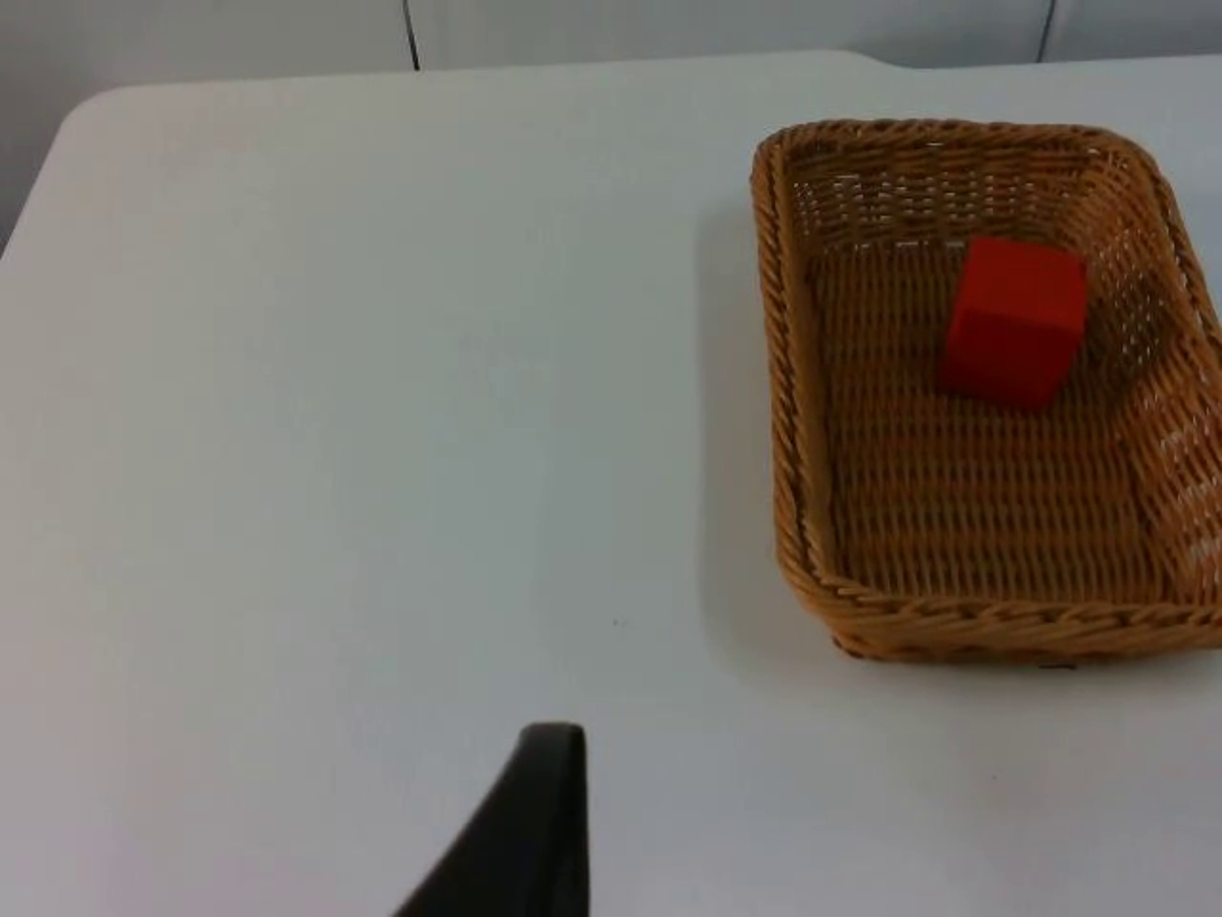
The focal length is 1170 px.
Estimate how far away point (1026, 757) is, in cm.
43.0
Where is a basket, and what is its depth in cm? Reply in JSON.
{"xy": [951, 526], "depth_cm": 48.1}
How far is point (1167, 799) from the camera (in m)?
0.419
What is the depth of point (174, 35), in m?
0.702
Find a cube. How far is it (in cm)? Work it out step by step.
Location: (1016, 333)
Opposite edges: (998, 404), (1036, 245)
Span in the image = √((1036 − 998)² + (404 − 245)²) = 163 px
Actual span ≈ 6.9 cm
Distance = focal length × actual span / span in the image = 1170 × 6.9 / 163 = 49.5 cm
